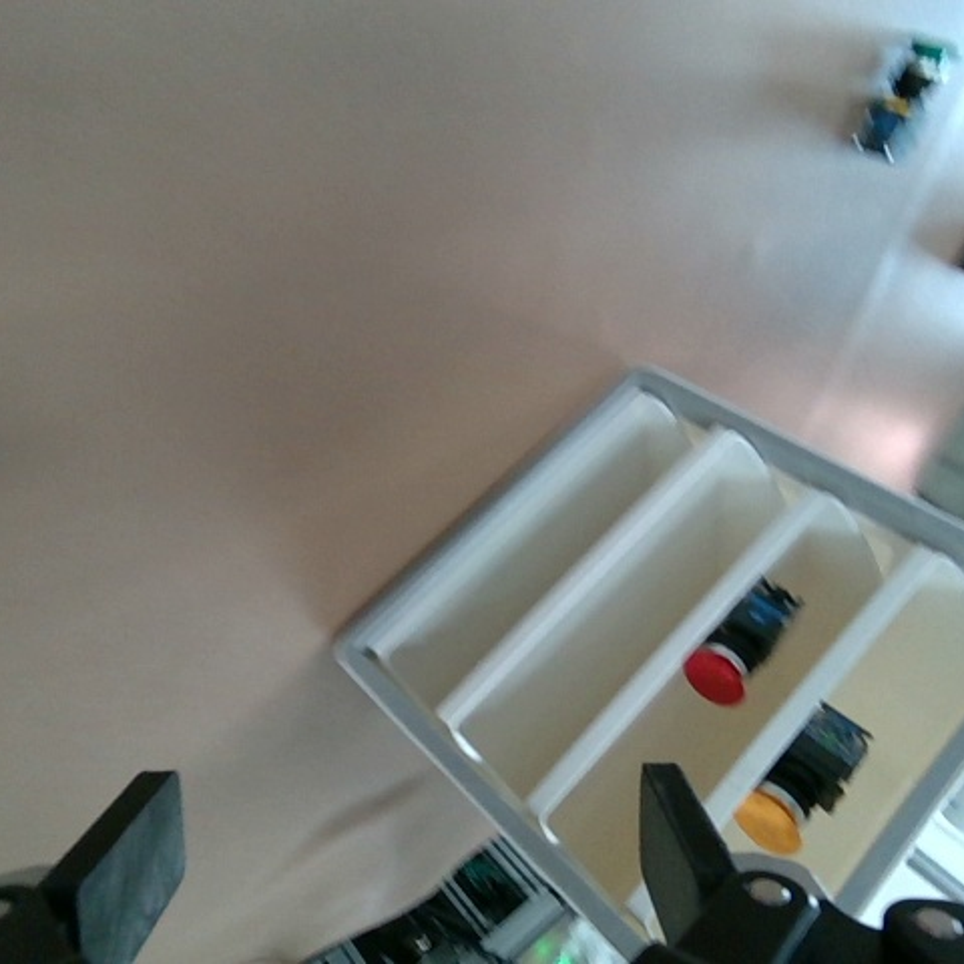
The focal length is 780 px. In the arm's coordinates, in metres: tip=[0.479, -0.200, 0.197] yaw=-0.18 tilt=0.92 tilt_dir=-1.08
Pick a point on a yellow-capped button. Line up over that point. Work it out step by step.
Yellow-capped button: at (774, 818)
Spot straight below the gripper: (64, 366)
Offset right in the picture ≈ 0.197 m
Offset up in the picture ≈ -0.257 m
Picture right, in the arm's axes = (cos(yaw), sin(yaw)) = (cos(-0.18), sin(-0.18)) = (0.984, -0.179)
Picture up, in the arm's axes = (-sin(yaw), cos(yaw)) = (0.179, 0.984)
Move = offset right × picture right + offset up × picture up = 0.197 × (0.984, -0.179) + (-0.257) × (0.179, 0.984) = (0.148, -0.288) m
Target = tip + move = (0.479, -0.200) + (0.148, -0.288) = (0.627, -0.488) m
Length of the move = √(0.148² + (-0.288)²) = 0.324 m
Lined up already (within 0.02 m)? 0.324 ≥ 0.02, so no
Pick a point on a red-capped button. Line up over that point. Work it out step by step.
Red-capped button: at (719, 673)
Spot straight below the gripper: (64, 366)
Offset right in the picture ≈ 0.221 m
Offset up in the picture ≈ -0.217 m
Picture right, in the arm's axes = (cos(yaw), sin(yaw)) = (cos(-0.18), sin(-0.18)) = (0.984, -0.179)
Picture up, in the arm's axes = (-sin(yaw), cos(yaw)) = (0.179, 0.984)
Move = offset right × picture right + offset up × picture up = 0.221 × (0.984, -0.179) + (-0.217) × (0.179, 0.984) = (0.179, -0.253) m
Target = tip + move = (0.479, -0.200) + (0.179, -0.253) = (0.658, -0.453) m
Length of the move = √(0.179² + (-0.253)²) = 0.310 m
Lined up already (within 0.02 m)? 0.310 ≥ 0.02, so no
